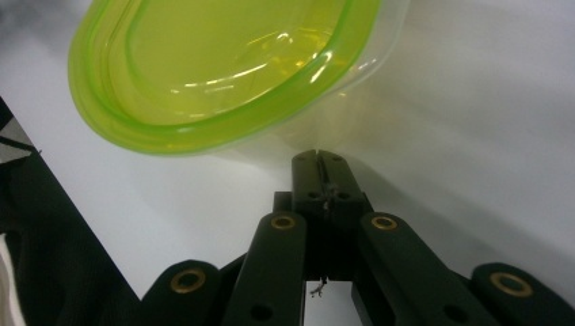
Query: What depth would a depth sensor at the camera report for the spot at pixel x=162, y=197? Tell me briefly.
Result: Somewhere near 145 millimetres.
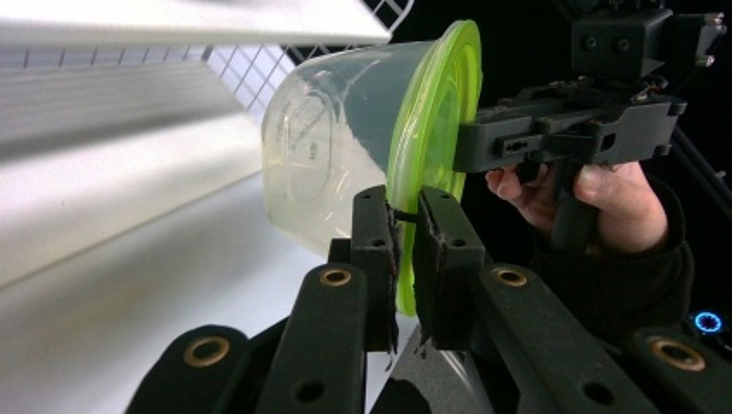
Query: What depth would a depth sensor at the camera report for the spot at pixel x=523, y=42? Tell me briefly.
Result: Somewhere near 1026 millimetres.
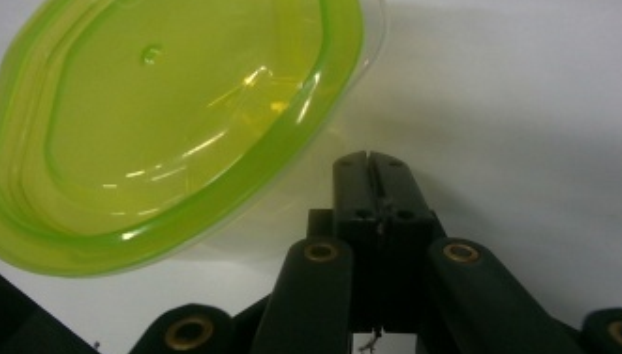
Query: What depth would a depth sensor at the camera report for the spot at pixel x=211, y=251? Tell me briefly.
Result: Somewhere near 136 millimetres.
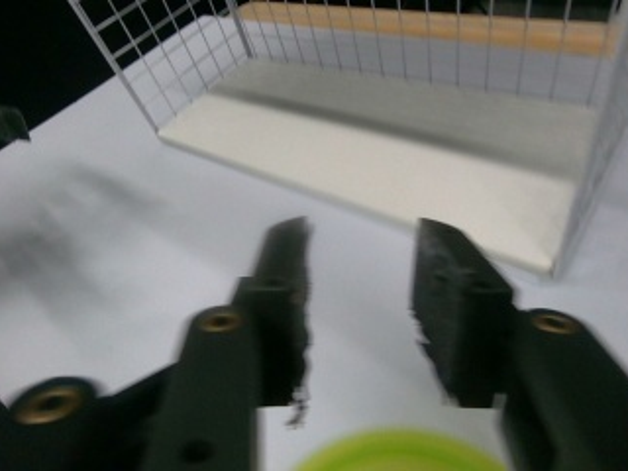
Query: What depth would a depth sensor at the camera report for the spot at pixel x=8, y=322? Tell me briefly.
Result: Somewhere near 339 millimetres.
